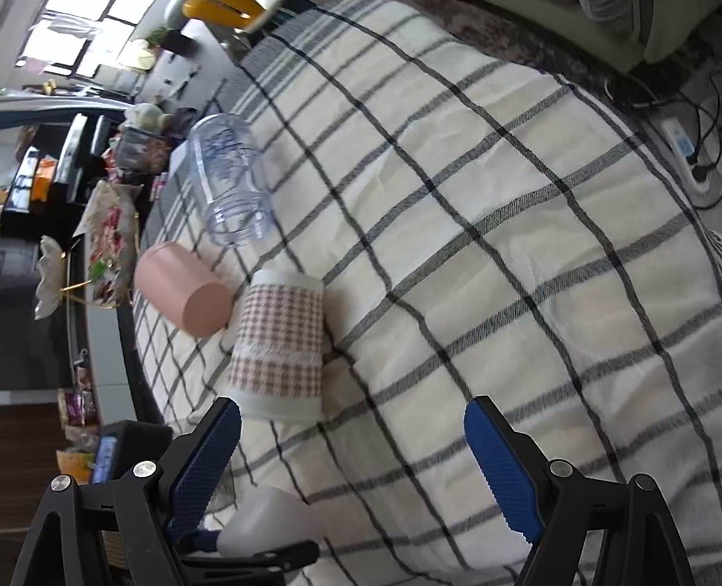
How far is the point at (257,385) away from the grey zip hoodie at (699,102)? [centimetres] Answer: I'd need a view that shows the grey zip hoodie, and this one doesn't.
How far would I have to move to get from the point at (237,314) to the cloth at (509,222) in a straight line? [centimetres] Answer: About 23.7 centimeters apart.
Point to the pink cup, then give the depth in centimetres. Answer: (183,287), 25.8 centimeters
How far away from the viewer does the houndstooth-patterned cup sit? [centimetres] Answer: Around 18.7 centimeters.
